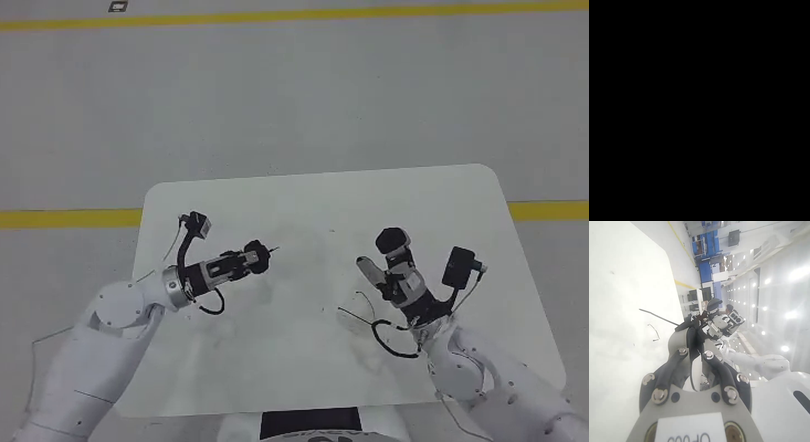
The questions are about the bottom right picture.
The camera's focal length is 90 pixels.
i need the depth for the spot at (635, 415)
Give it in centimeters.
26.7
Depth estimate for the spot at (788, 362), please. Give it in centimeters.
46.0
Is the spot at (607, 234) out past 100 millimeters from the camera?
Yes.
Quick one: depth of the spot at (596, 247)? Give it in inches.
8.7
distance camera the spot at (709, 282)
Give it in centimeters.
533.9
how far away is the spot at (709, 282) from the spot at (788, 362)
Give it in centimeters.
571.8
